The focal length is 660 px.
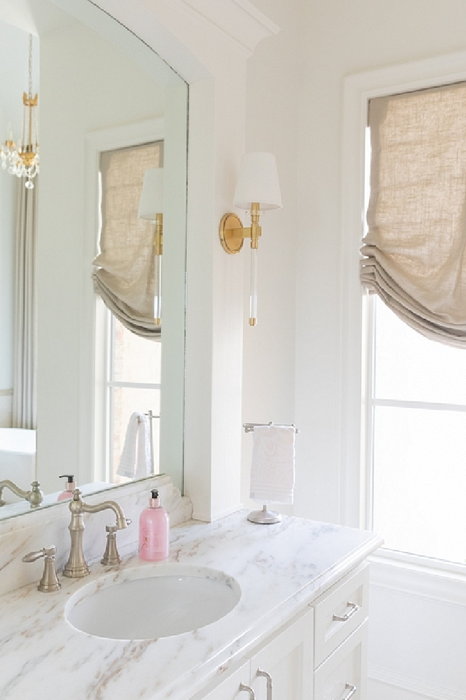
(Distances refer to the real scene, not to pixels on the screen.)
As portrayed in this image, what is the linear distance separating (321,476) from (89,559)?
1248 mm

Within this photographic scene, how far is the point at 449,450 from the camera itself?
95.5 inches

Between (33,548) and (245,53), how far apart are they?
160cm

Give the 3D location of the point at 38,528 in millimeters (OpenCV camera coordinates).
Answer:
(-428, 394, 1440)

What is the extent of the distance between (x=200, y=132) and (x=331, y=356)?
103 cm

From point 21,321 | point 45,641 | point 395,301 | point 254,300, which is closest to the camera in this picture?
point 45,641

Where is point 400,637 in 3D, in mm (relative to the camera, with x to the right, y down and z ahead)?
(619, 1063, 2429)

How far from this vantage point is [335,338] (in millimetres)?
2560

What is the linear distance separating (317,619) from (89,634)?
520mm

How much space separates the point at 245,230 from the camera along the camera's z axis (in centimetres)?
198

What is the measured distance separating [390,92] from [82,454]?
1.76 m

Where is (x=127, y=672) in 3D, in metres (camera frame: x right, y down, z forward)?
(-0.17, 0.52, 1.05)

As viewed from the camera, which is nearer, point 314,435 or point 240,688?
point 240,688

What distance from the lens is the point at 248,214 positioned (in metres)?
2.18

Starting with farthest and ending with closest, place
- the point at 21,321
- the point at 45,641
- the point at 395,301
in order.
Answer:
the point at 395,301, the point at 21,321, the point at 45,641

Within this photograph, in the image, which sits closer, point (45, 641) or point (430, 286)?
point (45, 641)

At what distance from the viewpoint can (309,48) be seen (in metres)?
2.61

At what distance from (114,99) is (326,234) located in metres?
1.11

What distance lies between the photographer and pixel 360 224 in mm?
2518

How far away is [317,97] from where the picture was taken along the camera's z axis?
259 cm

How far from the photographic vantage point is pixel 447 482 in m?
2.44

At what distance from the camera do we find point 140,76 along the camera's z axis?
71.2 inches
